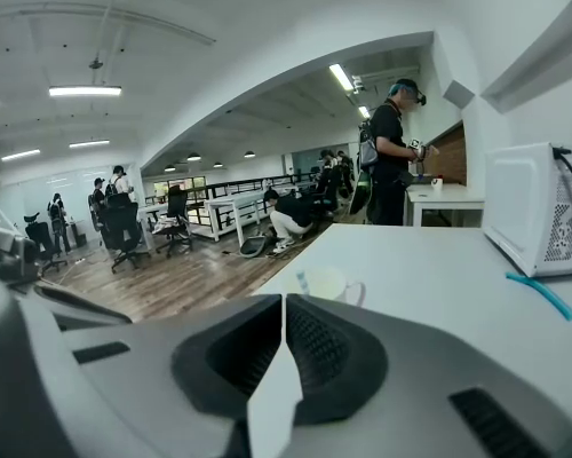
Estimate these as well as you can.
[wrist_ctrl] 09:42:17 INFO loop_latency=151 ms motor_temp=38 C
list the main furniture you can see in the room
desks, tables, office chairs
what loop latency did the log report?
151 ms
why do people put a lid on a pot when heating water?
The lid traps heat, so the water boils sooner.
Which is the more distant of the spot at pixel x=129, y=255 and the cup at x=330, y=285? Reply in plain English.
Between the spot at pixel x=129, y=255 and the cup at x=330, y=285, the more distant from the lens is the spot at pixel x=129, y=255.
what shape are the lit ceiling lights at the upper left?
long, thin strips
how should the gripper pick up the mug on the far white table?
gently, keeping it upright
